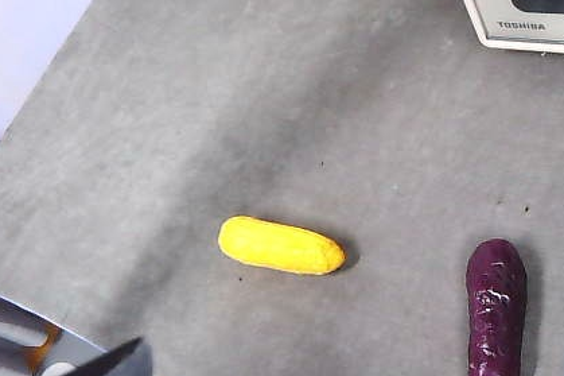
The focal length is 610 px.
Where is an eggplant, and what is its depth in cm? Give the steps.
Location: (494, 271)
Endpoints: (469, 357), (520, 357)
Span in pixels = 520 - 469 = 51 px
Actual span: about 3.6 cm
Distance = focal length * actual span / span in pixels = 610 * 3.6 / 51 = 43.1 cm
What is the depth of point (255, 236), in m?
0.55
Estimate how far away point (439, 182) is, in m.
0.54
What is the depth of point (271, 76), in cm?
69.2
